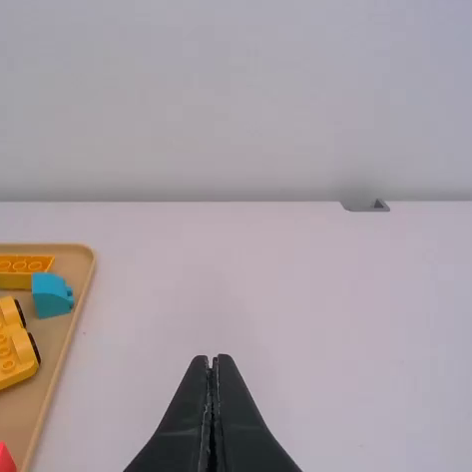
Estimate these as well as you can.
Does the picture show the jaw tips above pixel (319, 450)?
Yes.

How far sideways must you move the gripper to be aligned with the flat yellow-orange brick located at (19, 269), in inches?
The left/right gap between the gripper fingers and the flat yellow-orange brick located at (19, 269) measures 7.4in to the left.

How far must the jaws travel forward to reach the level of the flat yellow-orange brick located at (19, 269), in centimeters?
The approach depth from the fingertips to the flat yellow-orange brick located at (19, 269) is about 26.5cm.

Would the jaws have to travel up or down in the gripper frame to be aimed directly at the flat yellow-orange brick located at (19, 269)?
In the end effector's frame, the vertical direction toward the flat yellow-orange brick located at (19, 269) is down.

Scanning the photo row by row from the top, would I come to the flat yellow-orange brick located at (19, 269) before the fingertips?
Yes.

